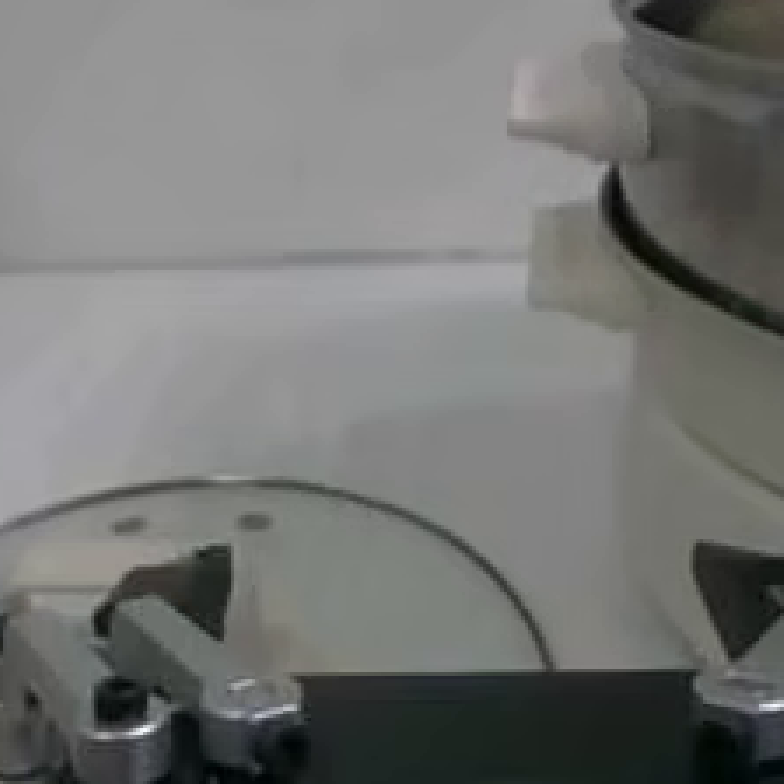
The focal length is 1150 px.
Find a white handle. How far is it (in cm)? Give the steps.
Location: (579, 103)
Opposite edges: (512, 101), (645, 101)
Apparent span = 645 - 512 = 133 px
Physical span: about 4.3 cm
Distance from the camera = focal length * physical span / apparent span = 1150 * 4.3 / 133 = 37.2 cm
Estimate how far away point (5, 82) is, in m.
0.73
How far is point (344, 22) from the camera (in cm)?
69.9
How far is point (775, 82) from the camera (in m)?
0.29
